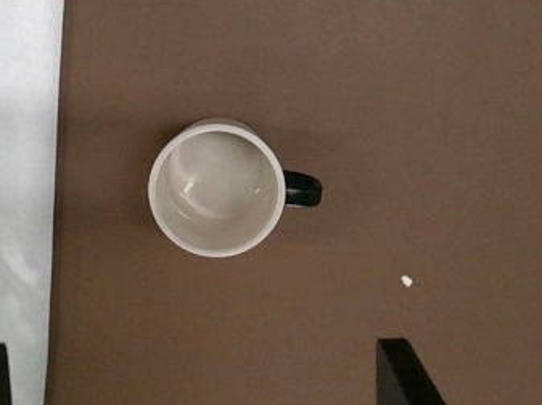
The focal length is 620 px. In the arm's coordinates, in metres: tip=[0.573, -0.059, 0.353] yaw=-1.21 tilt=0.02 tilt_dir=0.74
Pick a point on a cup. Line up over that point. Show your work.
Cup: pixel (222, 188)
Spot straight below the gripper: (221, 153)
Offset right in the image ≈ 0.001 m
Offset up in the image ≈ -0.029 m
Image right, in the arm's axes = (cos(yaw), sin(yaw)) = (cos(-1.21), sin(-1.21)) = (0.353, -0.936)
Image up, in the arm's axes = (-sin(yaw), cos(yaw)) = (0.936, 0.353)
Move = offset right · image right + offset up · image up = 0.001 · (0.353, -0.936) + (-0.029) · (0.936, 0.353) = (-0.027, -0.011) m
Target = tip + move = (0.573, -0.059) + (-0.027, -0.011) = (0.546, -0.070) m
Distance to move = √((-0.027)² + (-0.011)²) = 0.029 m
Already lined up (within 0.02 m)? 0.029 ≥ 0.02, so no
